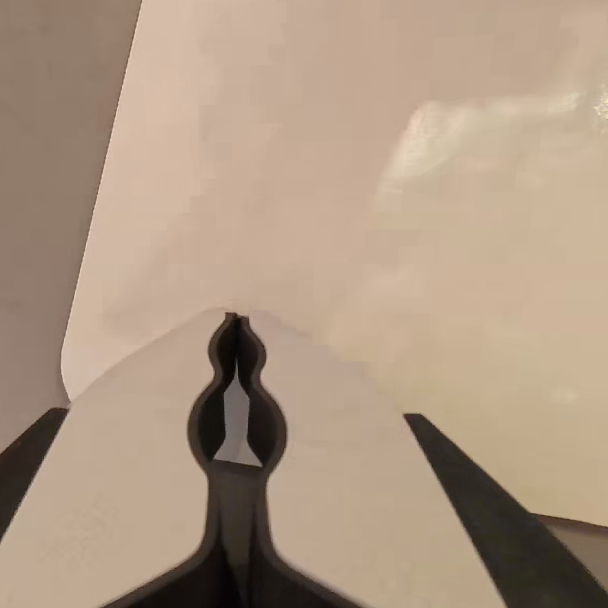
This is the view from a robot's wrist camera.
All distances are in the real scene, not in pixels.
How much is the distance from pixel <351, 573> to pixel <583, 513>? 11.0 cm
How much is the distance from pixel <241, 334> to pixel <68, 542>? 6.3 cm
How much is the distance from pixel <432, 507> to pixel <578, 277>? 11.6 cm
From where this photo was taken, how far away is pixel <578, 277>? 17.1 cm
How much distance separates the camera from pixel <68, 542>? 6.5 cm
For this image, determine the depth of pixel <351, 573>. 6.6 cm
